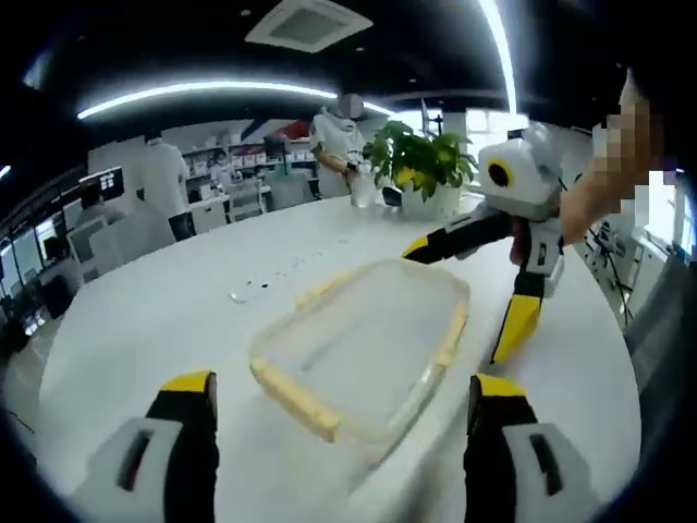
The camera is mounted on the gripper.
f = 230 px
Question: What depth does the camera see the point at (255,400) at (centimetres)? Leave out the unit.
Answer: 16.8

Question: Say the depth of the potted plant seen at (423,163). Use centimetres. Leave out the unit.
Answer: 60.7

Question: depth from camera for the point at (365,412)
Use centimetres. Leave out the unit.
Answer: 15.7

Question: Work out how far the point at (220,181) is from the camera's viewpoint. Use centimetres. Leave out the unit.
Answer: 396.1

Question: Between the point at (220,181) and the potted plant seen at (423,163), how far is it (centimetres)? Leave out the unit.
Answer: 462.2

